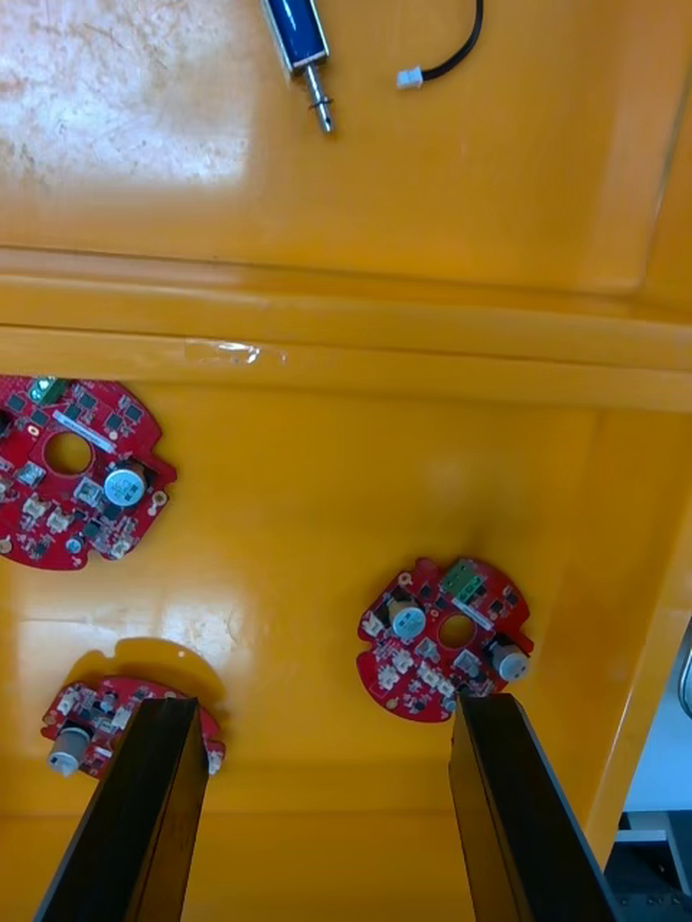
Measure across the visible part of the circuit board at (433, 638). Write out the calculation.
True size ≈ 9.1 cm
Opposite edges: (360, 678), (520, 592)
Size in the image = √((520 − 360)² + (678 − 592)²) = 182 px
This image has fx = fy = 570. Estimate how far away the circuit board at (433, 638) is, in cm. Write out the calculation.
Distance from the camera = focal length × true size / size in the image = 570 × 9.1 / 182 = 28.5 cm
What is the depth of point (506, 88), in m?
0.212
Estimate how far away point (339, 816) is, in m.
0.331
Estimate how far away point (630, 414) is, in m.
0.241
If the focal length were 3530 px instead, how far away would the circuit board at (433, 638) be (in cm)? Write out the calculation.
Distance from the camera = focal length × true size / size in the image = 3530 × 9.1 / 182 = 176.5 cm
